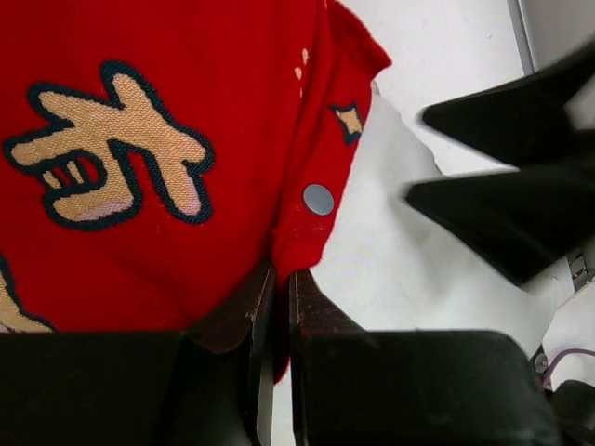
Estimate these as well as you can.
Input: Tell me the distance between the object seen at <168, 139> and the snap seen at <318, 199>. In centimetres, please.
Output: approx. 6.2 centimeters
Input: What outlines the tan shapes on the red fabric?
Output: A dark border
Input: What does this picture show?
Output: A black gripper is at a piece of red fabric with tan, dark-edged designs and a round grey snap, above a pale surface.
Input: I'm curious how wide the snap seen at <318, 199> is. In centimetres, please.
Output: approx. 1.4 centimeters
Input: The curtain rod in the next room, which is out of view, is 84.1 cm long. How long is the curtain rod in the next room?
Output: The curtain rod in the next room is 84.1 cm long.
